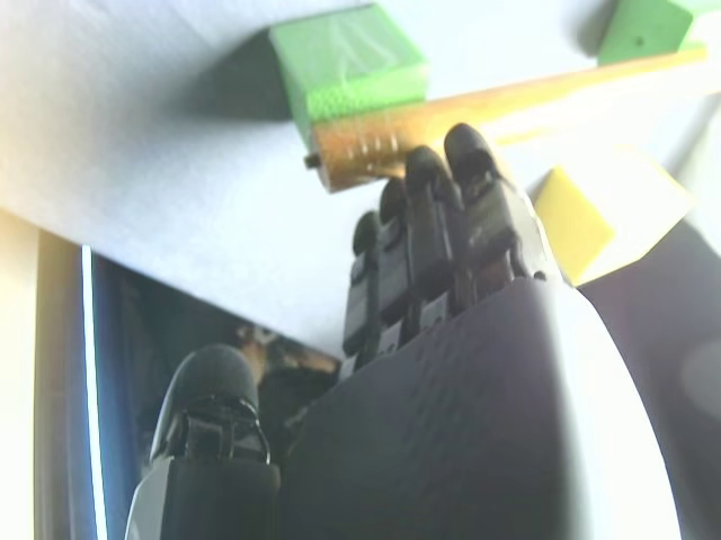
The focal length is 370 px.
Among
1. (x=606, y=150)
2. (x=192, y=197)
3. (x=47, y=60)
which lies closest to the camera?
(x=47, y=60)

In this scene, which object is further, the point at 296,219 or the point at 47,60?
the point at 296,219

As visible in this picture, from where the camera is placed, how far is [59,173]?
199mm

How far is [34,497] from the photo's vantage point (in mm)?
337

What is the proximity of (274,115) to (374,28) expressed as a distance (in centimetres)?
8.0

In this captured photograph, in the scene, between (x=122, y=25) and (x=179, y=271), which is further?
(x=179, y=271)

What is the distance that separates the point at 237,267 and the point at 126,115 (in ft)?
0.506

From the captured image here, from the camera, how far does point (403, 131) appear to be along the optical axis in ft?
0.542

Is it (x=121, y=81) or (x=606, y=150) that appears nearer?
(x=121, y=81)

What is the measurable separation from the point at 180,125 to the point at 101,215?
0.082 metres

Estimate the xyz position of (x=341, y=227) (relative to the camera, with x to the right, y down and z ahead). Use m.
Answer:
(-0.040, -0.055, 0.340)

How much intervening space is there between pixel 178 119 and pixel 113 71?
0.036 metres

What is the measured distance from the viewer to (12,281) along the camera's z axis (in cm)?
43.0

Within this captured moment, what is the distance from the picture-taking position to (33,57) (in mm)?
155

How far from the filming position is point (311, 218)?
31.5cm

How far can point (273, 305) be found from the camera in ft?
1.320

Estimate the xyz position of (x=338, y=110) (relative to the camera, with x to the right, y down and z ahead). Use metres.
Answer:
(-0.021, -0.079, 0.167)

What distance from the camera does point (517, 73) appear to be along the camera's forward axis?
0.896 ft

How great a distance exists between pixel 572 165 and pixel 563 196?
33 millimetres

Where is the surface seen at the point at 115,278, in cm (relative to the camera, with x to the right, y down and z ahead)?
(-43.2, -1.4, 59.0)

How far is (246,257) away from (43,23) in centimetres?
19.4

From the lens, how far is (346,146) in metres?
0.160

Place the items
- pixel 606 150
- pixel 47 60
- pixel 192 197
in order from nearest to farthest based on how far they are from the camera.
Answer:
pixel 47 60 < pixel 192 197 < pixel 606 150
